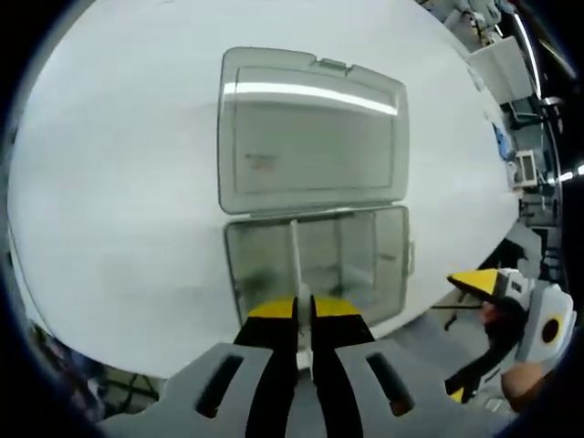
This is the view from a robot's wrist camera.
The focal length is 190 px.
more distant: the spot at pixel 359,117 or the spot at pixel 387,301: The spot at pixel 387,301
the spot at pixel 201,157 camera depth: 154 mm
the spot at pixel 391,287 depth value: 179 mm
